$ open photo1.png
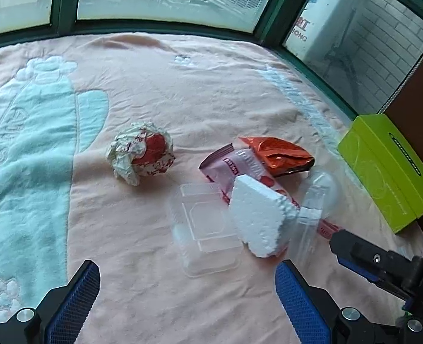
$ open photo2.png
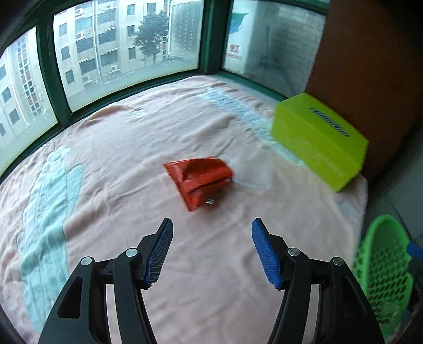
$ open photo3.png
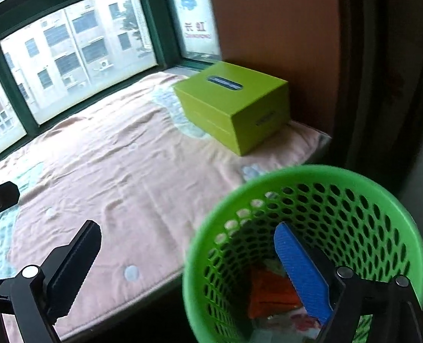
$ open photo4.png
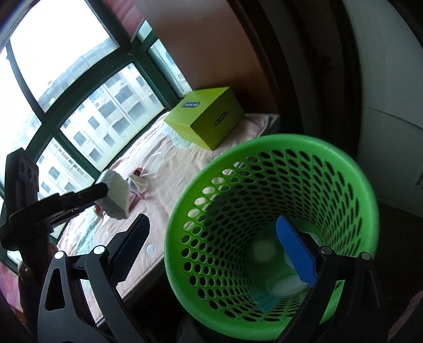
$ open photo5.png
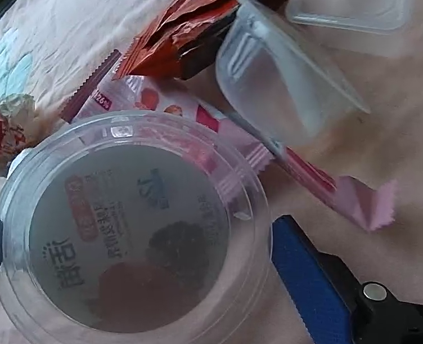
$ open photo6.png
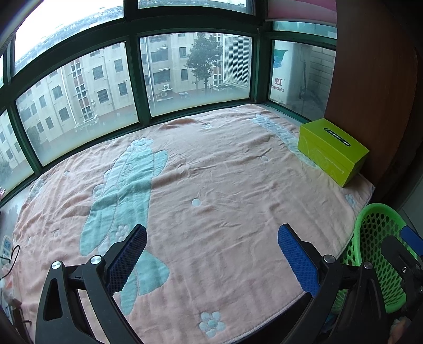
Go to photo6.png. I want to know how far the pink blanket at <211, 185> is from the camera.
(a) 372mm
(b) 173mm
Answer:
a
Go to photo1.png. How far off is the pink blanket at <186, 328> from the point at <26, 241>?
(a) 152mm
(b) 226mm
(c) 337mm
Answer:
a
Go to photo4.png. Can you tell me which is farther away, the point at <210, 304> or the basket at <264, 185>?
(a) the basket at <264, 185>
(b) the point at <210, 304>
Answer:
a
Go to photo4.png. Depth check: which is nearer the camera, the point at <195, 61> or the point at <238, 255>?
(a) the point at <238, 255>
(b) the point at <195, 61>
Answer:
a
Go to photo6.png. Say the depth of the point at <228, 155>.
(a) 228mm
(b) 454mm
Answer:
b
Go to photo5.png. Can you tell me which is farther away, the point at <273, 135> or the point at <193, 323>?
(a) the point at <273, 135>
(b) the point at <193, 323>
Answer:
a
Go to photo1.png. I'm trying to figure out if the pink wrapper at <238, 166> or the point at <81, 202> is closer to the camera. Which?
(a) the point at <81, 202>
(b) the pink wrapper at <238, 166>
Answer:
a
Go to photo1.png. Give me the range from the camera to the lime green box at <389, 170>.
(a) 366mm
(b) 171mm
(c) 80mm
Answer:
a
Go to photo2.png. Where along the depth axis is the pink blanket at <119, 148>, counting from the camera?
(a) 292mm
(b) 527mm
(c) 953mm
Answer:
a
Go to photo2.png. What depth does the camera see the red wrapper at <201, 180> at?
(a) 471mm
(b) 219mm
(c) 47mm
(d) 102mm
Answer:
b
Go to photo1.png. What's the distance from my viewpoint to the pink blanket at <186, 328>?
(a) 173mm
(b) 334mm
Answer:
a
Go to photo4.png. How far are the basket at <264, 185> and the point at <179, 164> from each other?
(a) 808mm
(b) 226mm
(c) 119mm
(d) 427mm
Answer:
b
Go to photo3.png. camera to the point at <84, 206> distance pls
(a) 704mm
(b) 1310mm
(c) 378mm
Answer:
c
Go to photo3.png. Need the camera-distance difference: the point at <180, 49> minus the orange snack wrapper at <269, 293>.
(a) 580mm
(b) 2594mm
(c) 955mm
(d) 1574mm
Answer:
a
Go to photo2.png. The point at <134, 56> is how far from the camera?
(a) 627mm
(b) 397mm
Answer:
b
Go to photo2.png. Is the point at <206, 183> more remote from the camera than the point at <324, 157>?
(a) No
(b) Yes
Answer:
a
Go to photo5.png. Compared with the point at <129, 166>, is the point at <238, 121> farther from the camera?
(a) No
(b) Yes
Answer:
b
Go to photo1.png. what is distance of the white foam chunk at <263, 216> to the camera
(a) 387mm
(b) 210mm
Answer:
b
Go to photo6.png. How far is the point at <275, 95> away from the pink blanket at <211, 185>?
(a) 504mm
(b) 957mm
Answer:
b
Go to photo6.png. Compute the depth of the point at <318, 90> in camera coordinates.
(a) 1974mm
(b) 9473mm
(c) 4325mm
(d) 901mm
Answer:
d
